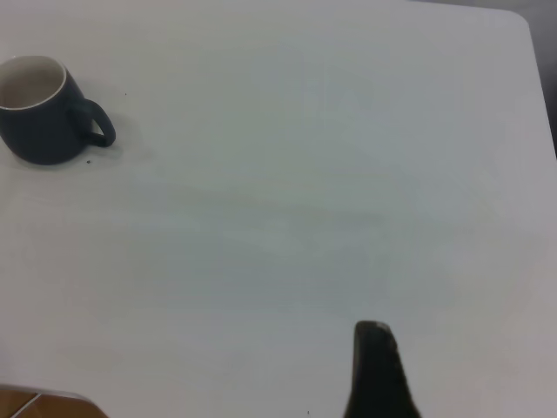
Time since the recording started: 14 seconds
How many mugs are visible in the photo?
One mug
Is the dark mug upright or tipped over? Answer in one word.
Upright
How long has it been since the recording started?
14 seconds
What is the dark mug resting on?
The dark mug is on a white surface.
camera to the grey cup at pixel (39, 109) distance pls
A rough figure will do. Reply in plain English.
Somewhere near 50 centimetres.
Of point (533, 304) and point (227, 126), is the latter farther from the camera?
yes
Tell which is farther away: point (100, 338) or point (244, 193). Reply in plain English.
Point (244, 193) is more distant.
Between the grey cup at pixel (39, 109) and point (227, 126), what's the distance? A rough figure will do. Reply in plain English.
Close to 19 centimetres.
